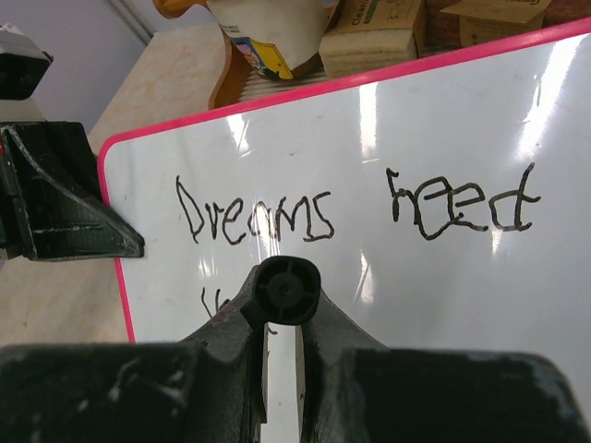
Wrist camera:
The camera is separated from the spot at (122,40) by 74 cm.
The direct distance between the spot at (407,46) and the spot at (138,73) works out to 56 cm.
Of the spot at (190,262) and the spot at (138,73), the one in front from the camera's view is the spot at (190,262).
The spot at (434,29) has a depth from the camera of 38 cm.
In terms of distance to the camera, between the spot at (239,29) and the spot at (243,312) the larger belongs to the spot at (239,29).
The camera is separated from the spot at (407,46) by 35 cm.
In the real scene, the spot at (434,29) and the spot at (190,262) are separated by 34 cm, point to point.
